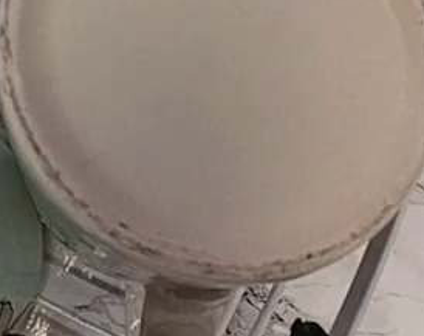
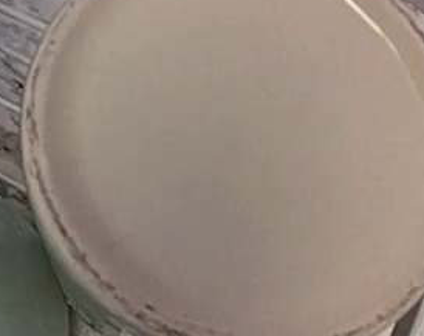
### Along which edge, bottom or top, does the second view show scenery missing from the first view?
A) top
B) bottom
A

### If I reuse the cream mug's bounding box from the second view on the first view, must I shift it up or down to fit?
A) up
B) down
A

